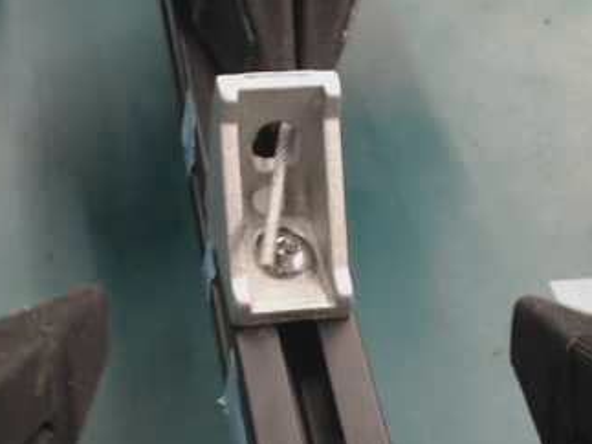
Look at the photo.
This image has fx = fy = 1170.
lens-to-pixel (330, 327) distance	181 mm.
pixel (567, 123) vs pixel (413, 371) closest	Pixel (413, 371).
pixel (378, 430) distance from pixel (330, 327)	20 mm.
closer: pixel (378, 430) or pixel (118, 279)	Pixel (378, 430).
